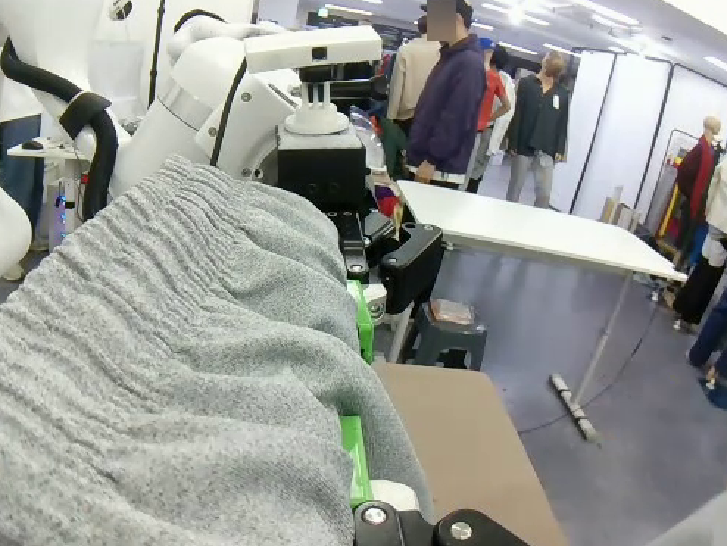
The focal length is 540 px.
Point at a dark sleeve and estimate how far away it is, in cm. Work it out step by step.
Location: (459, 112)
Edges: (440, 111), (476, 125)
Span in the image = sqrt((476 - 440)^2 + (125 - 111)^2) = 39 px
Real span: about 18.6 cm
Distance from the camera = focal length * real span / span in the image = 540 * 18.6 / 39 = 257.5 cm
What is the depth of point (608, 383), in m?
2.666
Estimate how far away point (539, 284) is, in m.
3.822
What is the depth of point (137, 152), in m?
0.503
